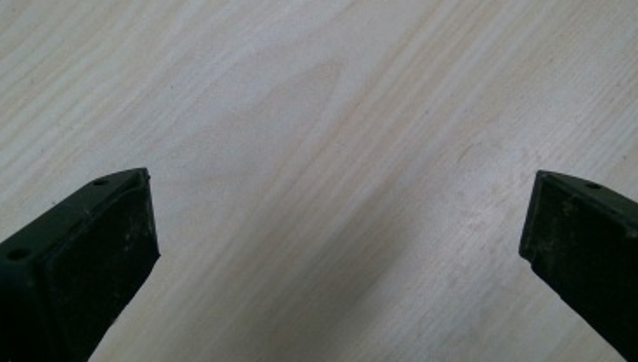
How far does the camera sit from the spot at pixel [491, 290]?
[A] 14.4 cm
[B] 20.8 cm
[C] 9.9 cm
[A] 14.4 cm
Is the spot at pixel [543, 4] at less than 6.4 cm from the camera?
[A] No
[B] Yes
[A] No
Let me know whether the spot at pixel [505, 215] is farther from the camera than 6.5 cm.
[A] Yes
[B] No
[A] Yes
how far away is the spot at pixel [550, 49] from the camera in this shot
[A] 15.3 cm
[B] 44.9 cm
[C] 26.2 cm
[A] 15.3 cm
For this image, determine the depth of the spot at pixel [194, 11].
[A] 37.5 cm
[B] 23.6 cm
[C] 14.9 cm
[C] 14.9 cm
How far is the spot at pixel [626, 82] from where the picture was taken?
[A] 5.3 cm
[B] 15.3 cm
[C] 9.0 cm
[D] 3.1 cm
[B] 15.3 cm
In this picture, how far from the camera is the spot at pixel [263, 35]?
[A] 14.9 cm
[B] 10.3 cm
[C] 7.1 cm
[A] 14.9 cm
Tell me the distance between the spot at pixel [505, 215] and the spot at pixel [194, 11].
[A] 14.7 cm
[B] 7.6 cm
[A] 14.7 cm
